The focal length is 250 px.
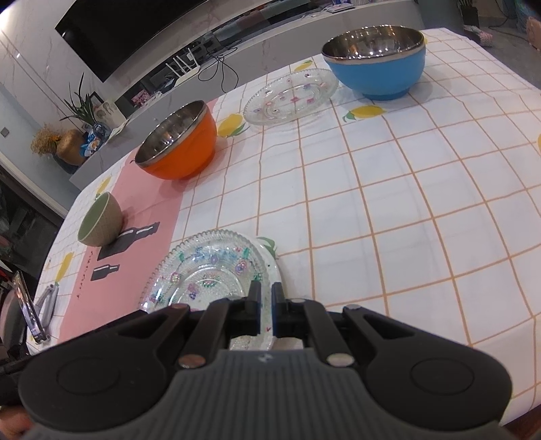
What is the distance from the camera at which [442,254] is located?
14.4 centimetres

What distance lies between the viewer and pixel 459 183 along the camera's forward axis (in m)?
0.161

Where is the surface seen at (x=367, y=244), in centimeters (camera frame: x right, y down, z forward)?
(7.4, 1.2, 17.8)

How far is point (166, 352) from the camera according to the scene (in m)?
0.063

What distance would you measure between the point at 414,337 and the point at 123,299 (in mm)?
322

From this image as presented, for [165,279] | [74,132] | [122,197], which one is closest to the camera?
[165,279]

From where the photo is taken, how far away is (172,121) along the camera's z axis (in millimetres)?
354

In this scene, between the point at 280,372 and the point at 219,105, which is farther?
the point at 219,105

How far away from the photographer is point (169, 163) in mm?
298

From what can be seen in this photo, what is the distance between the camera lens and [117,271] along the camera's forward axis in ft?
1.062

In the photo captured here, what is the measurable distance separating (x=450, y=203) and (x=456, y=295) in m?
0.073

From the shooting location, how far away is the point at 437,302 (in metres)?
0.131

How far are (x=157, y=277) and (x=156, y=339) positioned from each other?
177 mm

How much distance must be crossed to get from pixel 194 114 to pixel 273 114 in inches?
4.59

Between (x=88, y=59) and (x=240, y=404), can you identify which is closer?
(x=240, y=404)

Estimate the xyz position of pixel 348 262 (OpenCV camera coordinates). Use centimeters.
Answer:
(6.0, 2.5, 17.7)

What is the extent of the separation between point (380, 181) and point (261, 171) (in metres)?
0.134

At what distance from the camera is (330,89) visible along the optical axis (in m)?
0.318

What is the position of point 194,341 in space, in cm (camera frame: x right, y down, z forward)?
(-2.0, 3.2, 6.5)

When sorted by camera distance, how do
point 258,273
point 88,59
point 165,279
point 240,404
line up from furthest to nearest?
point 88,59, point 165,279, point 258,273, point 240,404

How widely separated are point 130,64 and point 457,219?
2.091 meters

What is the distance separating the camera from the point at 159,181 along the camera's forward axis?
401 mm

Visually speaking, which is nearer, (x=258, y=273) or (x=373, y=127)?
(x=258, y=273)
